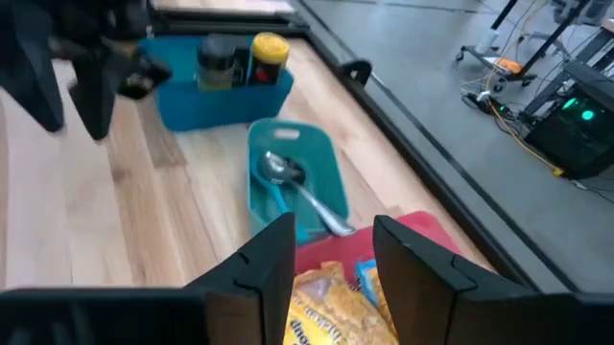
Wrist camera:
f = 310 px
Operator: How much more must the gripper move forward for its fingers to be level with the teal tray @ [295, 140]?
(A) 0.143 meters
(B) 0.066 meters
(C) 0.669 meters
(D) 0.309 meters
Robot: (D)
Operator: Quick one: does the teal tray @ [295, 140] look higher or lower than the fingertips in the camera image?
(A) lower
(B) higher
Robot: (B)
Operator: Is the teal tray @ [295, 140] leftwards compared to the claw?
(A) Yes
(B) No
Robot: (A)
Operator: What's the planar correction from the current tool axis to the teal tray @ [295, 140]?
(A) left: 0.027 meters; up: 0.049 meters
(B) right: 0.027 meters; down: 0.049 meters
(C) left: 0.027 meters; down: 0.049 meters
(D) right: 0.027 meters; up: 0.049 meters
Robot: (C)
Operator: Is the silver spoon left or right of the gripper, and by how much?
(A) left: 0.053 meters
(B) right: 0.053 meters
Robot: (A)
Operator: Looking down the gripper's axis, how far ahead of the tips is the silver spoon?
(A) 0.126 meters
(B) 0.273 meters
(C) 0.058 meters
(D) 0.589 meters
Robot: (B)
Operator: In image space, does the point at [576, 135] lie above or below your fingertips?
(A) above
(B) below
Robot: (A)
